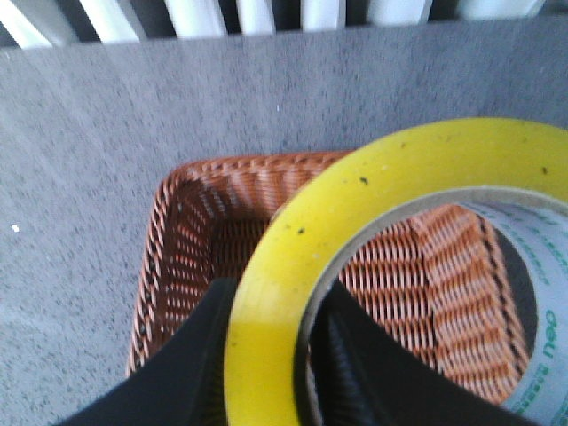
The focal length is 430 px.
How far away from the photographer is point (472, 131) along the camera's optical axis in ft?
0.283

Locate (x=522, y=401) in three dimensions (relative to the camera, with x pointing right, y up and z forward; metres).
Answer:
(0.069, -0.060, 0.127)

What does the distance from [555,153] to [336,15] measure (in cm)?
45.0

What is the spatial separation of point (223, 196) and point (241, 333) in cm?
28.6

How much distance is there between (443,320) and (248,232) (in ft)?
0.564

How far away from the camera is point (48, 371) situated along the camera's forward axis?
0.354 meters

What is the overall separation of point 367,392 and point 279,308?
0.083 ft

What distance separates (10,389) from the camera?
1.148 feet

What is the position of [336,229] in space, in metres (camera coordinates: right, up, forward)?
(0.010, -0.007, 0.084)

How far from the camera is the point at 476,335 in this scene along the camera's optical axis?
0.295 metres

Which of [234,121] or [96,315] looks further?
[234,121]

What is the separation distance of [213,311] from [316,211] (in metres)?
0.030

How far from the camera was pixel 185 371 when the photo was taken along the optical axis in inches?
2.71

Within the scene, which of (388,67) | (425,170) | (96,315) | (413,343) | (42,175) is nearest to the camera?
(425,170)

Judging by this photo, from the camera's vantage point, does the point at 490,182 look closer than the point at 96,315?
Yes

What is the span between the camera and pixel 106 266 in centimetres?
38.9

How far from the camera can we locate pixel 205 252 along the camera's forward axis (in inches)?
14.67

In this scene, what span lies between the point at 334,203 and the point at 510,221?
63 millimetres

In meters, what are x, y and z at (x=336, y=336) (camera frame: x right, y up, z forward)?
(0.010, -0.027, 0.082)

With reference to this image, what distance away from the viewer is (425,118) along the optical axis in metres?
0.445

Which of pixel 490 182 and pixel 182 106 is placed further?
pixel 182 106

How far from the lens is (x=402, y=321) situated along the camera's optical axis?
1.119 ft

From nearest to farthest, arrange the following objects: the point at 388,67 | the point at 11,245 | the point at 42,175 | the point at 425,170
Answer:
the point at 425,170 → the point at 11,245 → the point at 42,175 → the point at 388,67
